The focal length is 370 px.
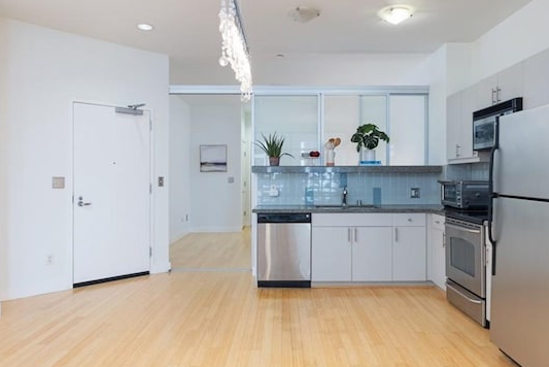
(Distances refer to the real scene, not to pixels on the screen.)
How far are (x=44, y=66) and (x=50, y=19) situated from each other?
1.67ft

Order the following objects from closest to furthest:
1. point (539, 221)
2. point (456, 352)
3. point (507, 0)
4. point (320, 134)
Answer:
point (539, 221), point (456, 352), point (507, 0), point (320, 134)

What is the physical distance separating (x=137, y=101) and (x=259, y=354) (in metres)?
3.36

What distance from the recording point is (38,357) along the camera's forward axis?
257 cm

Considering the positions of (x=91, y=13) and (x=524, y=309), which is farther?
(x=91, y=13)

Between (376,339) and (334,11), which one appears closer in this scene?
(376,339)

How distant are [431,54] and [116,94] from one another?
387 centimetres

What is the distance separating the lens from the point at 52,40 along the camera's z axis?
3.97 m

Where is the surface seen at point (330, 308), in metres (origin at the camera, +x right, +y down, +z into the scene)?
(0.52, 1.17, 3.45)

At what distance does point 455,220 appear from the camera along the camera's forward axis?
3390 millimetres

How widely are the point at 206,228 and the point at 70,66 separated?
4.67 m

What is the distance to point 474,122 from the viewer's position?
11.4 ft

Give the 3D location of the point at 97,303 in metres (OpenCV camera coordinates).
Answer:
(-1.71, 1.16, 3.63)

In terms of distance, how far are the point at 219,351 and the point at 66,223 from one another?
2.48m

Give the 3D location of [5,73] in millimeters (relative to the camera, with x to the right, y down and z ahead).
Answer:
(-2657, -1086, 3702)

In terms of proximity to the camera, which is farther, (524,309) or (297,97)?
(297,97)

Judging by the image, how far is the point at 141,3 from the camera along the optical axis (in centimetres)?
330

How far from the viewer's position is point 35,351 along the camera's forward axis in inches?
105

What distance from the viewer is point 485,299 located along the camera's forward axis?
2.94 m

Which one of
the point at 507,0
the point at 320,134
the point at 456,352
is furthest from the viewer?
the point at 320,134

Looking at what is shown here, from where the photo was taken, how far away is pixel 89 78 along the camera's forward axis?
13.8 feet

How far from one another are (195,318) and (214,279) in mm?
1204

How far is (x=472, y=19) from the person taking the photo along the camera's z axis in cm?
353
